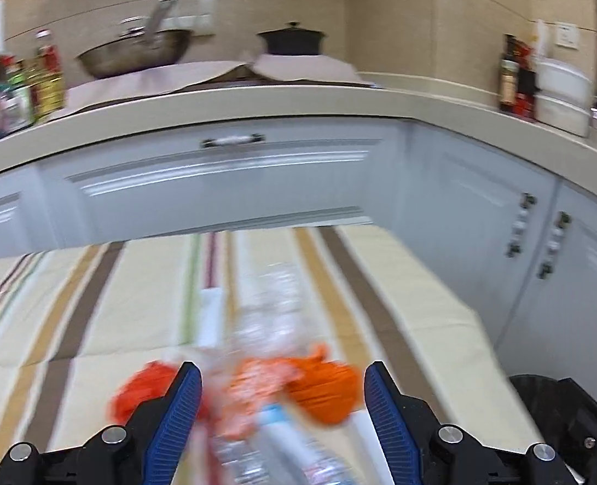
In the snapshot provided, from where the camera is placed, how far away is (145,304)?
0.303 meters

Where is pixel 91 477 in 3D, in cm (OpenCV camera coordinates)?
(-4.5, 4.9, 4.9)

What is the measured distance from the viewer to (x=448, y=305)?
30.7cm

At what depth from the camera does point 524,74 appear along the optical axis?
706 mm

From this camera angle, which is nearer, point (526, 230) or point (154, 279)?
point (154, 279)

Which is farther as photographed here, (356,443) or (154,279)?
(154,279)

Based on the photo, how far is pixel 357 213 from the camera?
0.807 metres

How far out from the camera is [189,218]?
2.167 ft

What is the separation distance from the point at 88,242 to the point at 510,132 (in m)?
0.814

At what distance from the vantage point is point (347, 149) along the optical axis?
0.719 metres

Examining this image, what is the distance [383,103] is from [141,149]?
1.627 ft

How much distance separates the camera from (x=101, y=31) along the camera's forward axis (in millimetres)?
814

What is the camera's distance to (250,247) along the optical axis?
1.323ft

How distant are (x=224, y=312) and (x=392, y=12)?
3.304ft

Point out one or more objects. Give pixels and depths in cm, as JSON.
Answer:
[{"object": "wok", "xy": [135, 55], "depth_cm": 62.3}, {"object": "striped tablecloth", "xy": [10, 348], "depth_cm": 23.1}, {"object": "black pot", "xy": [291, 39], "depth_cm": 79.2}, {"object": "curved stone counter", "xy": [475, 118], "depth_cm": 52.8}]

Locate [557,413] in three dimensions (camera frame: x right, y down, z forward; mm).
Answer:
(433, 258, 378)

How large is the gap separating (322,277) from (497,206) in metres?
0.405

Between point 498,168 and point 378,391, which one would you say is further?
point 498,168
